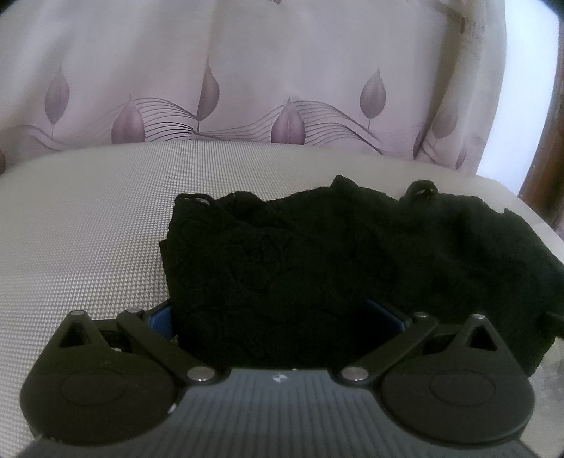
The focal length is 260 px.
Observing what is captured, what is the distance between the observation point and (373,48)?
321 mm

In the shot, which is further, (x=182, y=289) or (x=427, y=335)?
(x=182, y=289)

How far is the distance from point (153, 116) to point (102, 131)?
0.299 feet

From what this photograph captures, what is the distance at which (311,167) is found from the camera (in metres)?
0.338

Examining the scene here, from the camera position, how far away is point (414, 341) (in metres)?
0.073

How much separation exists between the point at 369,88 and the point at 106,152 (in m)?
0.426

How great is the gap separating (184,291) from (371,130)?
430 mm

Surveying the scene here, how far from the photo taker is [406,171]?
40.1 centimetres

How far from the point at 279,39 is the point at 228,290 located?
339 millimetres

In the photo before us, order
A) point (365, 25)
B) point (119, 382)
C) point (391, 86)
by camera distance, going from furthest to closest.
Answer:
point (391, 86)
point (365, 25)
point (119, 382)

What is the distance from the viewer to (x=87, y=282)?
14.8 cm

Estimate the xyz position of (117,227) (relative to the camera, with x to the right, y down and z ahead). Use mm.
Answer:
(-139, -7, 196)

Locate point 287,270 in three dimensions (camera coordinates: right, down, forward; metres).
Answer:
(0.005, 0.019, 0.144)

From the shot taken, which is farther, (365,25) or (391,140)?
(391,140)

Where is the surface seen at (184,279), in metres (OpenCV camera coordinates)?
(-0.048, 0.022, 0.127)

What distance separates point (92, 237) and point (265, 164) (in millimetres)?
222

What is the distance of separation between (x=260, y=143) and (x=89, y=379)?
380 mm

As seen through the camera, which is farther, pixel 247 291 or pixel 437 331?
pixel 247 291

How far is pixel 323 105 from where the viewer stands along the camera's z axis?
37.8cm

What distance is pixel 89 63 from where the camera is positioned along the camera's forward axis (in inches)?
9.49

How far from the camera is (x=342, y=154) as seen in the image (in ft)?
1.313

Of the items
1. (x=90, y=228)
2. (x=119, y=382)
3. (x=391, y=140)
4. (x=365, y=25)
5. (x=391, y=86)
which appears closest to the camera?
(x=119, y=382)

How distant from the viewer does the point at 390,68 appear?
1.140ft
